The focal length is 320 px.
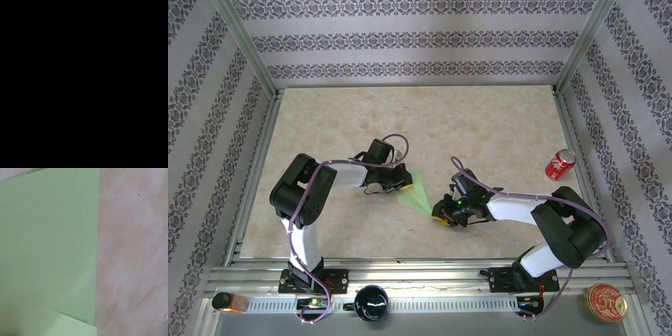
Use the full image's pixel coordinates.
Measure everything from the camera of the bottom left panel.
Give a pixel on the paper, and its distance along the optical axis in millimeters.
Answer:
[9, 246], 78 millimeters

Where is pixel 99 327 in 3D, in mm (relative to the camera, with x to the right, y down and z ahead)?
(6, 30, 135)

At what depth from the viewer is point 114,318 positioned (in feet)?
0.470

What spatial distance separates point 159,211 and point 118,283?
0.037 m

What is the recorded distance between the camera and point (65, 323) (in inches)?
4.33

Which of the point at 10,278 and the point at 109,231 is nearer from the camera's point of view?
the point at 10,278

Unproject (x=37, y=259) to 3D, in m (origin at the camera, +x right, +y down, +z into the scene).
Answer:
(-0.013, 0.002, 0.088)

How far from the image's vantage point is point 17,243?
8.0cm

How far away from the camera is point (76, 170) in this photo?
9.0 cm

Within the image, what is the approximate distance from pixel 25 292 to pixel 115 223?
0.046 m

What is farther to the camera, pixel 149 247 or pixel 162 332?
pixel 162 332

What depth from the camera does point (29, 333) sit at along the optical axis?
0.094m

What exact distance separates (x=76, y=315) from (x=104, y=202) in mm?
40

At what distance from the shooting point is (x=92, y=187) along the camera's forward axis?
0.099 m

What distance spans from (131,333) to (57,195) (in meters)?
0.101

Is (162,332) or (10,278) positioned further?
(162,332)

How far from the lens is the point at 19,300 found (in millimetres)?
87

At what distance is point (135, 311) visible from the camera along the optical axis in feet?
0.529
